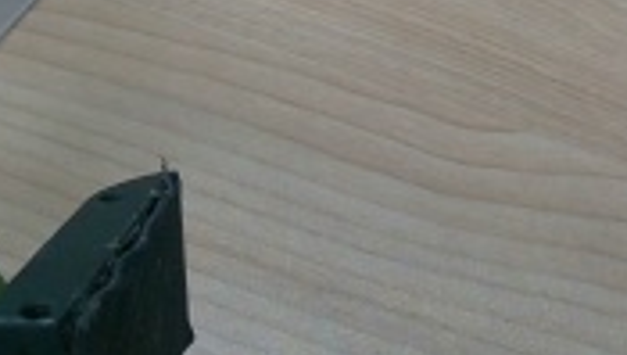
**Question:** What distance is the spot at pixel (546,317) from the camera at?
**Answer:** 14.6 cm.

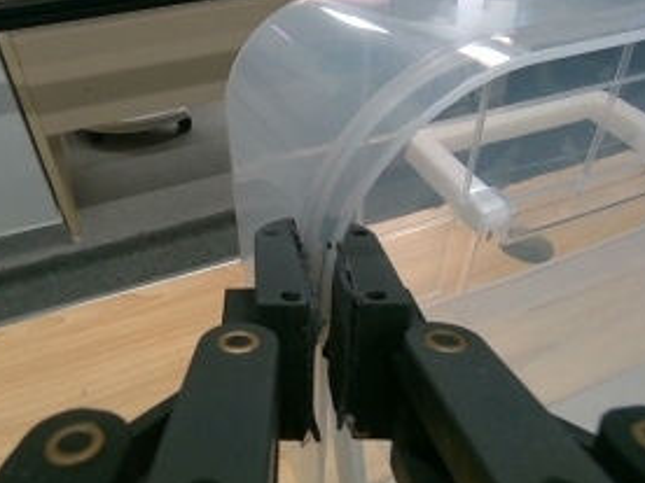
**Question:** What distance is the spot at pixel (59,339) from the camera at?
**Answer:** 30.4 cm.

